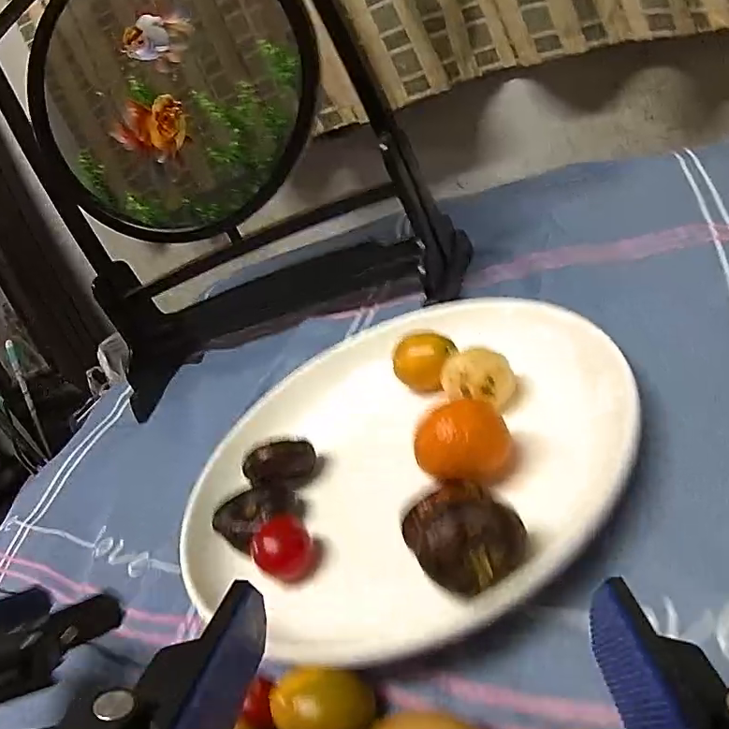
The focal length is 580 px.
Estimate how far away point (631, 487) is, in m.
0.249
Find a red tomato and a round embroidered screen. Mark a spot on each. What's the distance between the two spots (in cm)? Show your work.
Red tomato: pixel (281, 546), depth ≈ 27.1 cm
Round embroidered screen: pixel (171, 81), depth ≈ 37.6 cm
Difference in the image plane ≈ 37.9 cm
Depth difference = 37.6 - 27.1 = 10.5 cm
Distance = sqrt(difference in the image plane^2 + depth difference^2) = sqrt(37.9^2 + 10.5^2) = 39.3 cm
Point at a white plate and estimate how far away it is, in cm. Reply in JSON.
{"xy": [532, 362], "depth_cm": 33.1}
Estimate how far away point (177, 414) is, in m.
0.503
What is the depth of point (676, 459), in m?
0.245
